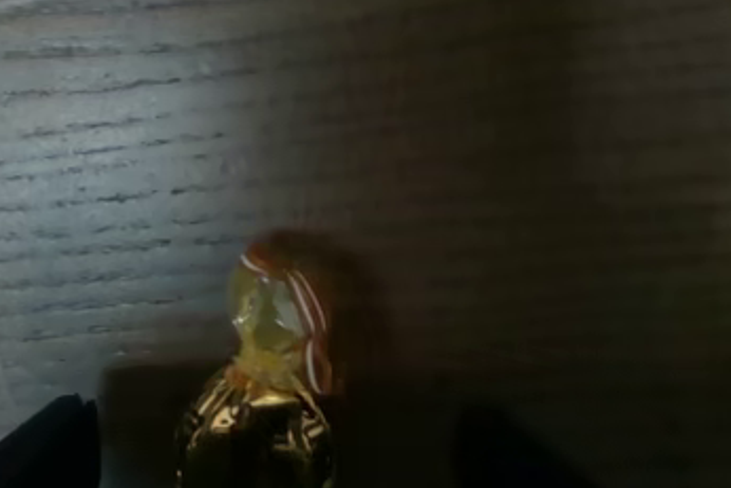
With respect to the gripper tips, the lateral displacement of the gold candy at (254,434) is 0.4cm to the left.
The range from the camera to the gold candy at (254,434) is 8.4cm.
